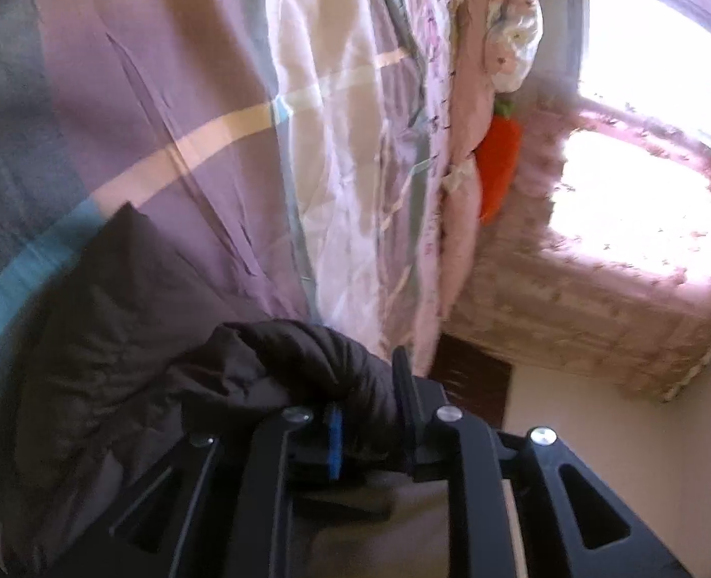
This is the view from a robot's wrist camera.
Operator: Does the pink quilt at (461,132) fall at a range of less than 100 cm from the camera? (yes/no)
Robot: Yes
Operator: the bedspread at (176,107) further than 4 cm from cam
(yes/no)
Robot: Yes
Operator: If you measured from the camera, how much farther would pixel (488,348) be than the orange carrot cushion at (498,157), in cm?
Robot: 86.8
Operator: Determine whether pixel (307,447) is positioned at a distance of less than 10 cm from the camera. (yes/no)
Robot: Yes
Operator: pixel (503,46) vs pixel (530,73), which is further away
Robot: pixel (530,73)
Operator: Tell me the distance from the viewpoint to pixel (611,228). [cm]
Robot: 105.9
